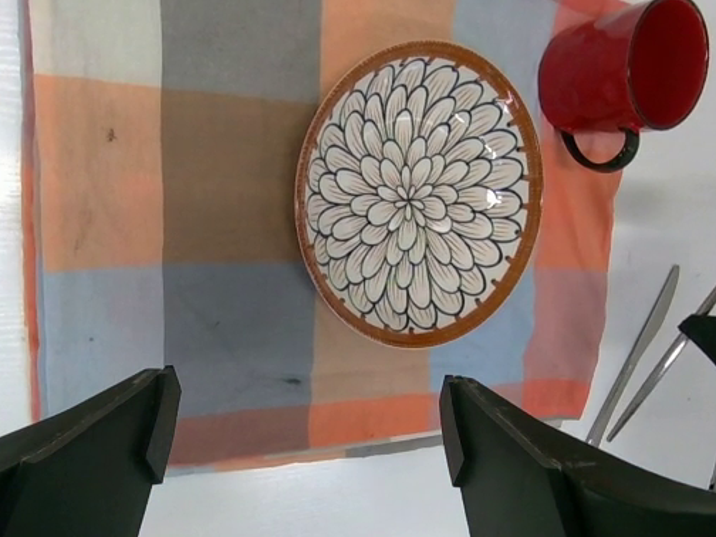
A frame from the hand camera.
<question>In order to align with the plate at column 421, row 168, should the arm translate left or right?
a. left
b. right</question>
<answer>b.</answer>
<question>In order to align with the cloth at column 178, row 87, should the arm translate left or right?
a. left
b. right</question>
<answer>a.</answer>
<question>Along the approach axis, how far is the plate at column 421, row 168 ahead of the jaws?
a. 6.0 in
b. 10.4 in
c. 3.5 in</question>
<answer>b.</answer>
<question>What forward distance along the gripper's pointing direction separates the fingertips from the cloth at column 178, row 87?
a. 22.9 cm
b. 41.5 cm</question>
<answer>a.</answer>
